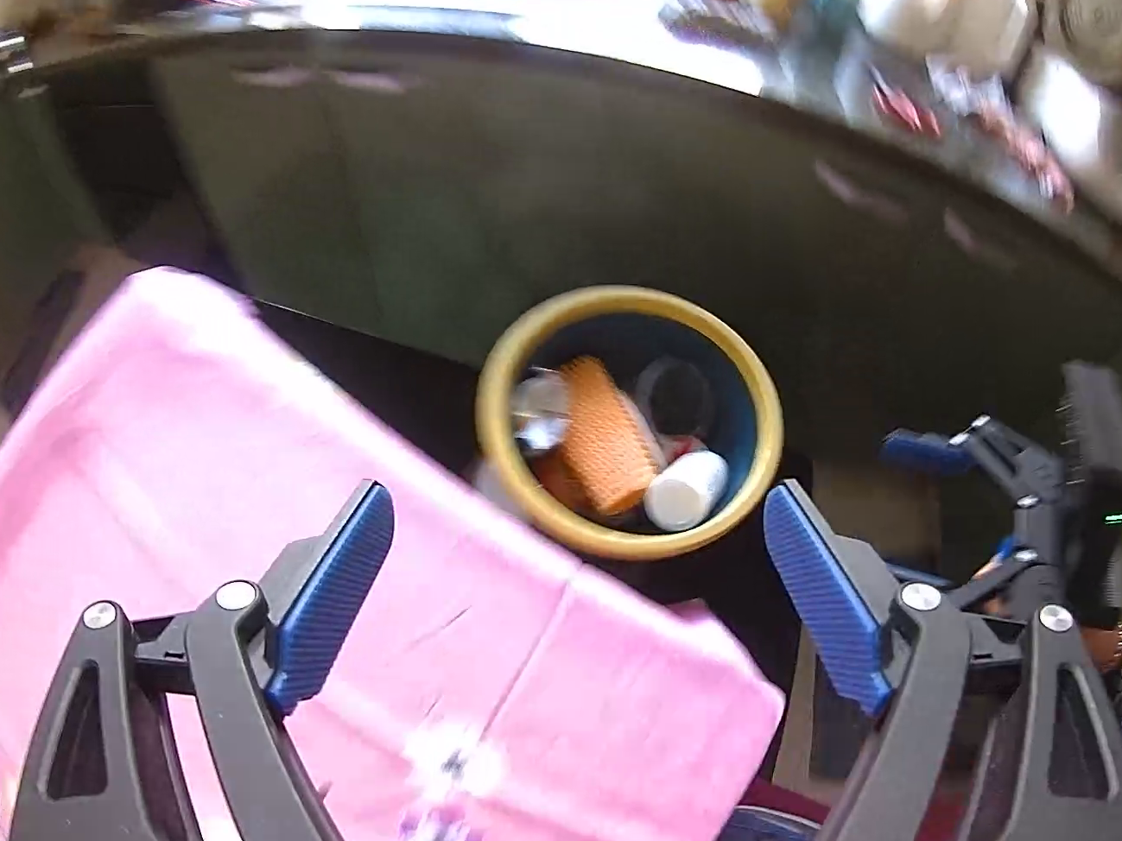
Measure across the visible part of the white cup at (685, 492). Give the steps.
Physical size ~ 7.6 cm
Edge pixels: (654, 524), (721, 458)
Size in the image = sqrt((721 - 654)**2 + (524 - 458)**2) = 94 px
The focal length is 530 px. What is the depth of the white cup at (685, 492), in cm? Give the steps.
Depth = focal length * physical size / size in the image = 530 * 7.6 / 94 = 42.9 cm
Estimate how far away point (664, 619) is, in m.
0.268
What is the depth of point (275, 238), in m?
0.937
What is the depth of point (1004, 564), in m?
0.170
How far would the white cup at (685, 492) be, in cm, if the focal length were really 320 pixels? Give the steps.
Depth = focal length * physical size / size in the image = 320 * 7.6 / 94 = 25.9 cm
